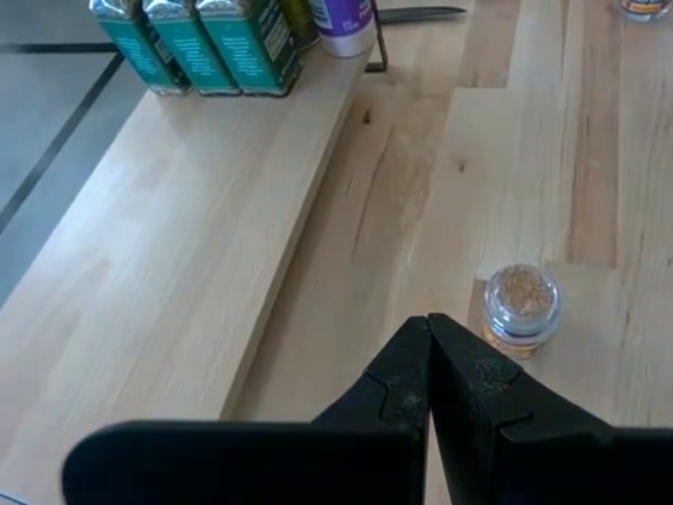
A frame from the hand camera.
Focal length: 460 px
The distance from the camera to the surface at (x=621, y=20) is 37.2cm.
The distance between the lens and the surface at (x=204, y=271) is 30.4cm.
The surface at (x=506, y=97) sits 36.4cm from the camera.
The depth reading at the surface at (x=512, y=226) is 30.5cm.
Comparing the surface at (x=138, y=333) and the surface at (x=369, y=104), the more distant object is the surface at (x=369, y=104).
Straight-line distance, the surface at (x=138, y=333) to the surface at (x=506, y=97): 32.6cm.
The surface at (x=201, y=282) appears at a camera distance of 30.0cm.
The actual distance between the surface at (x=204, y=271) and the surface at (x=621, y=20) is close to 40.3cm.
